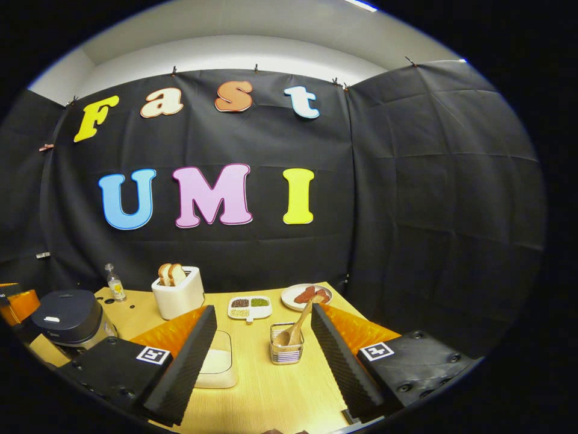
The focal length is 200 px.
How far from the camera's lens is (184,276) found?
58.5cm

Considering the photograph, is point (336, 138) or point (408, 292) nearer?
point (408, 292)

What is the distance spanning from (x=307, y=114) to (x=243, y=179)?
60.2cm

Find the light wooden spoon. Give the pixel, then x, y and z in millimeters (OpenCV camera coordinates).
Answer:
[296,328], at (28, 300, 391)

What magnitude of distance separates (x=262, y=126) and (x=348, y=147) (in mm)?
537

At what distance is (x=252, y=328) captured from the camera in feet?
1.705

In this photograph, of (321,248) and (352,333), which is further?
(321,248)

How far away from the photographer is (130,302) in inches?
21.23

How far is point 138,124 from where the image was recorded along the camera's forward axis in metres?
0.654

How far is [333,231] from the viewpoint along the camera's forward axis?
1046 millimetres

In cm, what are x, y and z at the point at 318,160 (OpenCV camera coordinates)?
(16.6, -34.9, 101.0)

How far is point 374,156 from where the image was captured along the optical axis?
0.985m

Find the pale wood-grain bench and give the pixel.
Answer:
[284,385]

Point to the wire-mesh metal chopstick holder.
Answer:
(287,351)

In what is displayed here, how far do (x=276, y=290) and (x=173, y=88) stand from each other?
1.332 metres

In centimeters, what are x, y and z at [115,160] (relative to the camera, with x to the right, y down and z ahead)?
(-83.3, -33.4, 61.8)

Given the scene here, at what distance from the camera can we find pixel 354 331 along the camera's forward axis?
0.092 metres

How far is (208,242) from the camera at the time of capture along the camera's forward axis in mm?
834

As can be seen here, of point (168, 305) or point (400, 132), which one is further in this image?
point (400, 132)

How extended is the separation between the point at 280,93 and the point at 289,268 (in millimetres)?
1136

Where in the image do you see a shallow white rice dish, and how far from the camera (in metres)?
[218, 364], 0.324 metres
